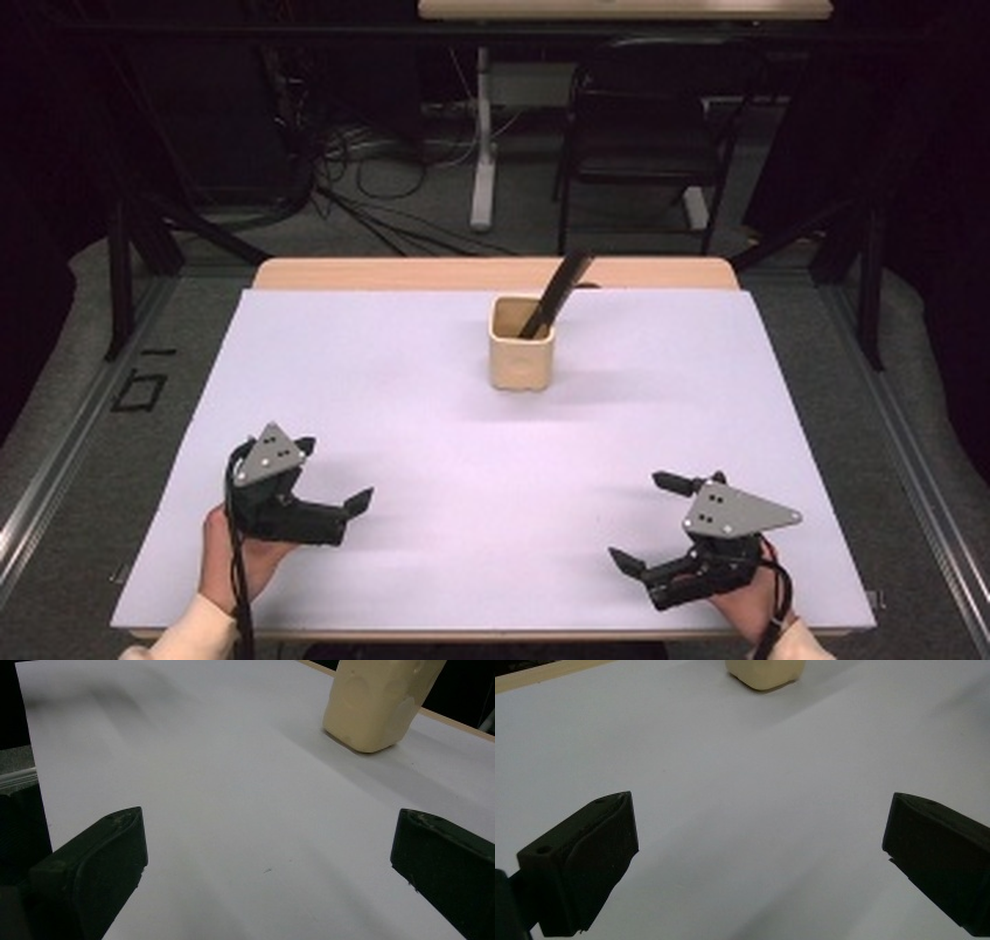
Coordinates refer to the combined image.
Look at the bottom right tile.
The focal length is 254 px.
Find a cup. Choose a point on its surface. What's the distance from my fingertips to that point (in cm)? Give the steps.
Where the fingertips would meet: pixel (765, 814), depth ≈ 11.2 cm
Cup: pixel (763, 673), depth ≈ 27.8 cm
Forward = object depth − fingertip depth = 27.8 − 11.2 = 16.6 cm
Right of the fingertips ≈ 1.5 cm
Down from the fingertips ≈ -14.6 cm
Straight-line distance = √(forward² + right² + down²) = √(16.6² + 1.5² + (-14.6)²) = 22.2 cm
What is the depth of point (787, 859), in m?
0.173
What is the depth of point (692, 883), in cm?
16.1
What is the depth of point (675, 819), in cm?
19.0
